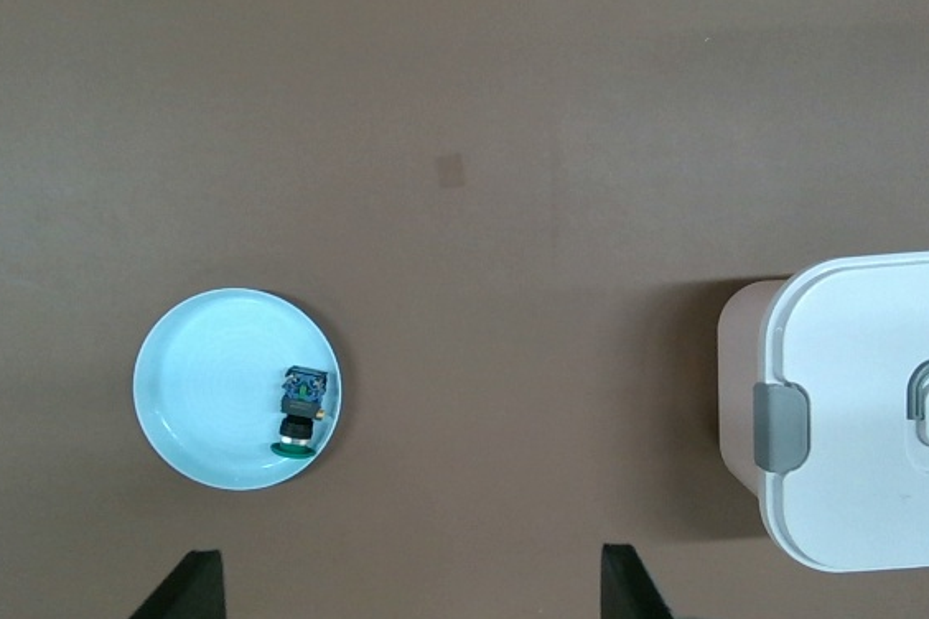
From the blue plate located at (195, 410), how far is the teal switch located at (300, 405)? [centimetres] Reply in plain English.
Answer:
distance from the blue plate located at (195, 410) to the teal switch located at (300, 405) is roughly 10.7 centimetres
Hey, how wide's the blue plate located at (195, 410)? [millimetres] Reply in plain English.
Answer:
The width of the blue plate located at (195, 410) is 188 millimetres.
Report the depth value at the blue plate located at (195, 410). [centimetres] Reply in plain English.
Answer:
In this image, the depth of the blue plate located at (195, 410) is roughly 58.6 centimetres.
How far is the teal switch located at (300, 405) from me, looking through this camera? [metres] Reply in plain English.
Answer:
The teal switch located at (300, 405) lies at roughly 0.562 metres from the camera.
